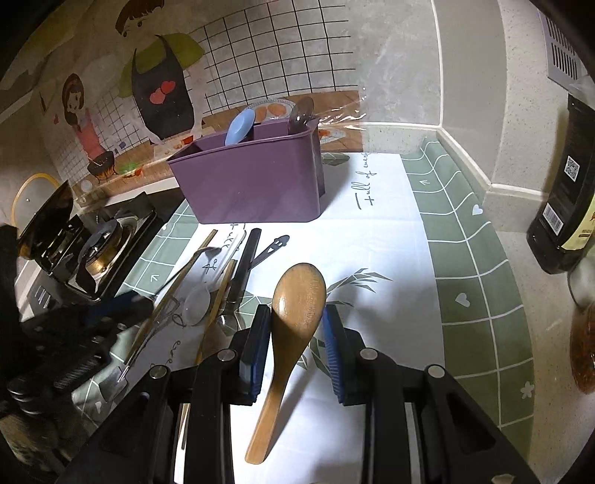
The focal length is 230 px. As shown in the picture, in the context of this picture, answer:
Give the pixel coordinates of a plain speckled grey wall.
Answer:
(483,93)

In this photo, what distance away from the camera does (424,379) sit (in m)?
0.063

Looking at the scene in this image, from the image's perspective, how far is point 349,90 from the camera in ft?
1.005

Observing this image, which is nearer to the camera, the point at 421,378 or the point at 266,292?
the point at 421,378

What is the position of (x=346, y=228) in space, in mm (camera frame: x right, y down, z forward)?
(56, -27, 253)

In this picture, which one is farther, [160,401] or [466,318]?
[466,318]

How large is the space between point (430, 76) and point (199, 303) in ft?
1.544

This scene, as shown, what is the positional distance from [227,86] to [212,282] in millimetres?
356

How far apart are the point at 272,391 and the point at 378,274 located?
5.53 inches

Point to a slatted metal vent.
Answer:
[561, 48]

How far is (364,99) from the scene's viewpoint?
0.313 metres

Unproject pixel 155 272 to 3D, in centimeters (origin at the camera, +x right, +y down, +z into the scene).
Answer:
(-19.0, 2.7, 26.6)

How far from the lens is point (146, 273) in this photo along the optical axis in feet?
0.876

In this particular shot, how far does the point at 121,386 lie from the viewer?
0.159 metres

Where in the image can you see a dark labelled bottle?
(569, 194)

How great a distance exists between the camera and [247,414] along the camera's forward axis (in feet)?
0.457

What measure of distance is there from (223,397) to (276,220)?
236 mm

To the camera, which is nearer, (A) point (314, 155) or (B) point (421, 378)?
(B) point (421, 378)

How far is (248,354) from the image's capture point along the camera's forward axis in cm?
7.9

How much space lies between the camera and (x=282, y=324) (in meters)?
0.116
